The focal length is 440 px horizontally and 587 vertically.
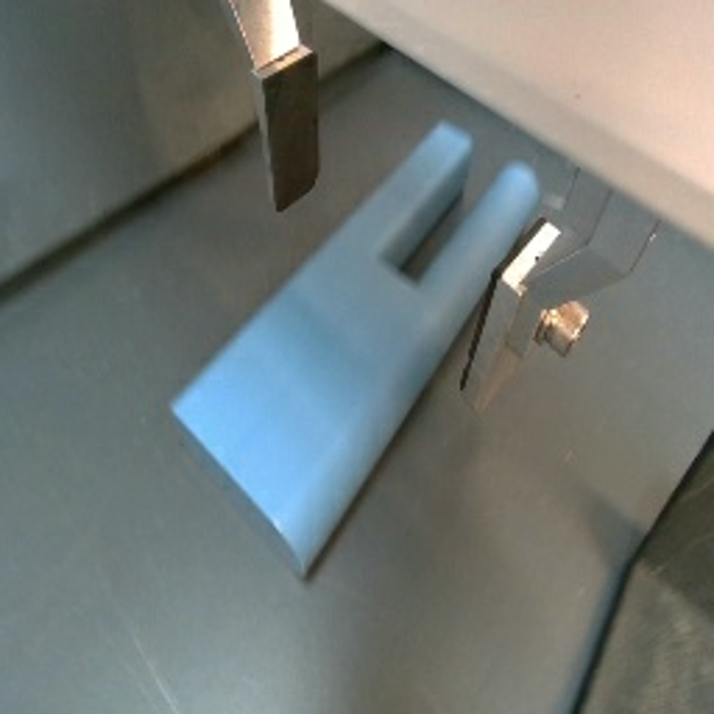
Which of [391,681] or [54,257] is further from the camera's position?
[54,257]

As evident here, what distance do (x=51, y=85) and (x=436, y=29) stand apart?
17.1cm

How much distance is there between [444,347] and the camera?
147mm

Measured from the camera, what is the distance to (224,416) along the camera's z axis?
123mm

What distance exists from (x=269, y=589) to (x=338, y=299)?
70 millimetres

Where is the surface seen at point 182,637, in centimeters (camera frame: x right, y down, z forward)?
(-4.4, 5.5, 11.4)

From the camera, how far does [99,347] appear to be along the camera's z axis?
160mm

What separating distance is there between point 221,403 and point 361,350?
4.3 centimetres

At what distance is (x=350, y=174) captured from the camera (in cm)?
21.3

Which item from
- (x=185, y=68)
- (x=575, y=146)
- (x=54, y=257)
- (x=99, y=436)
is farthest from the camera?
(x=185, y=68)

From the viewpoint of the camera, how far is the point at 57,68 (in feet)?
0.57

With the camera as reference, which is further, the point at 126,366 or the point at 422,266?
the point at 422,266

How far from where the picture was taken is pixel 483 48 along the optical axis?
6.8 cm

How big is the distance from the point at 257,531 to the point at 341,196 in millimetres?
125

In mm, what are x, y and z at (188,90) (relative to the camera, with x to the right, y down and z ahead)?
(-75, -94, 201)

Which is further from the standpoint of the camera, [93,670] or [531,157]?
[531,157]

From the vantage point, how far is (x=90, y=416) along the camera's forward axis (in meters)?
0.15

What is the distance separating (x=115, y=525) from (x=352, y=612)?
0.07 meters

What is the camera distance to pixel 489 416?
148mm

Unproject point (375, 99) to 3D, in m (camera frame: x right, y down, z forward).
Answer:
(0.015, -0.111, 0.247)

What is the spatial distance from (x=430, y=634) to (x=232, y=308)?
11.1 centimetres

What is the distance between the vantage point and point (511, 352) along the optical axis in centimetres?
11.8

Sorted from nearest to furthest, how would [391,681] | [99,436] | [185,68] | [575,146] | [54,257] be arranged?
[575,146] → [391,681] → [99,436] → [54,257] → [185,68]
